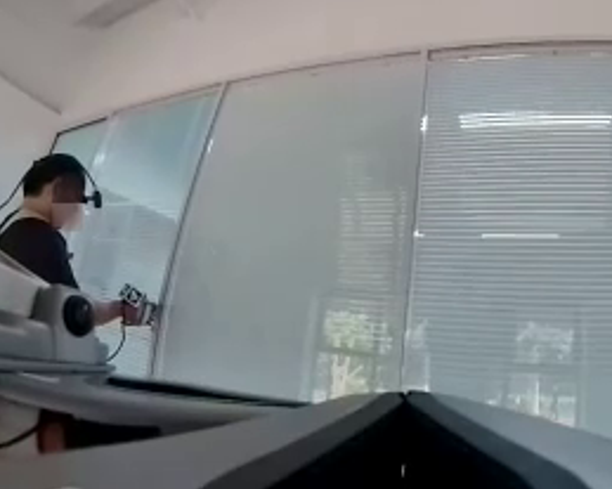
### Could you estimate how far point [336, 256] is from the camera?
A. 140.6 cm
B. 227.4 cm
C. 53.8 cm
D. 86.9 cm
A

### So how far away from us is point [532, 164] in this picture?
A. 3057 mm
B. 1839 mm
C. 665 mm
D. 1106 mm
D

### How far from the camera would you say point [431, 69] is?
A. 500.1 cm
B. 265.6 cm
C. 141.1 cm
C

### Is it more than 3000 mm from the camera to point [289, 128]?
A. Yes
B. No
B

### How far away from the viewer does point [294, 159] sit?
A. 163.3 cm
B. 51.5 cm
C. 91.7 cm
A

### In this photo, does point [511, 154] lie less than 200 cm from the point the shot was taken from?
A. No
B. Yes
B

